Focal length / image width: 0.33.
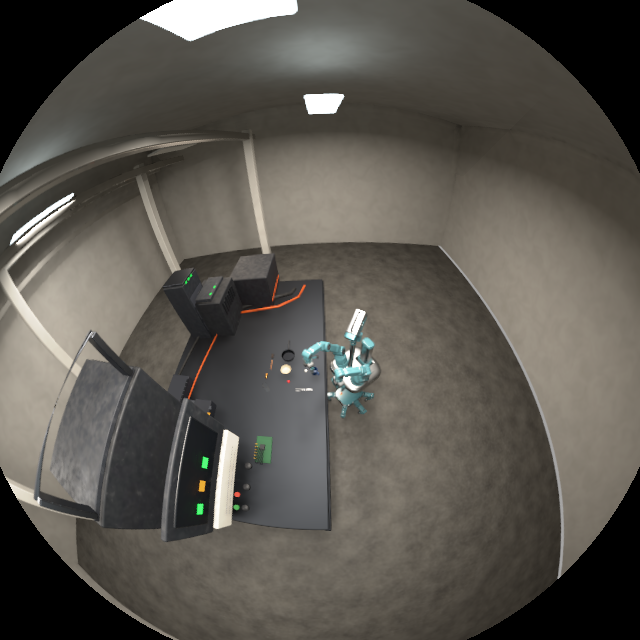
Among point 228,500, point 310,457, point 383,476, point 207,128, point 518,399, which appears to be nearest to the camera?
point 228,500

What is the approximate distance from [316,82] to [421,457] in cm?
599.2

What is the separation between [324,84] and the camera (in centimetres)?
200.7

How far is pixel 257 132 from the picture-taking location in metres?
3.829

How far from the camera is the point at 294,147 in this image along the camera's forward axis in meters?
4.239

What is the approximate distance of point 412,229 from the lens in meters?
5.972

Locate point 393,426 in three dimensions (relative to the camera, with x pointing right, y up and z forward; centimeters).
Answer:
(103.9, -150.5, 261.6)

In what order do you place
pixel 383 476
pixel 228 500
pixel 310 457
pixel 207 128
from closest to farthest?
pixel 228 500 → pixel 310 457 → pixel 383 476 → pixel 207 128

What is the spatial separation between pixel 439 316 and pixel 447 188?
426.6 cm

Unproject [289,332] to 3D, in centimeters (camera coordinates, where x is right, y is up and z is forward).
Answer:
(-40.6, -16.6, 279.9)

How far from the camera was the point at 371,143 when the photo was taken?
4.119m

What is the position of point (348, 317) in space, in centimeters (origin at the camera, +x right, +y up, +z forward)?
(55.7, 4.9, 412.0)

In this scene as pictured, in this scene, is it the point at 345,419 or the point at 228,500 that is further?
the point at 345,419

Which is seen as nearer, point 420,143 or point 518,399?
point 518,399

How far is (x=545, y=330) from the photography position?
2363 millimetres

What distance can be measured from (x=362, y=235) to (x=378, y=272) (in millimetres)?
1800

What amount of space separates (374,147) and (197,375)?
6.353 m

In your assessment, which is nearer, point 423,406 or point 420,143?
point 423,406

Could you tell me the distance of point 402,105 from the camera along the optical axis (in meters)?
2.896

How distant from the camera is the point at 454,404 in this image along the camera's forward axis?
270.9 centimetres

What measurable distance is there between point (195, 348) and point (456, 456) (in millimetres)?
4062

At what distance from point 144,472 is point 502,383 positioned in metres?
4.814

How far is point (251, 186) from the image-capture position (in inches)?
148.96
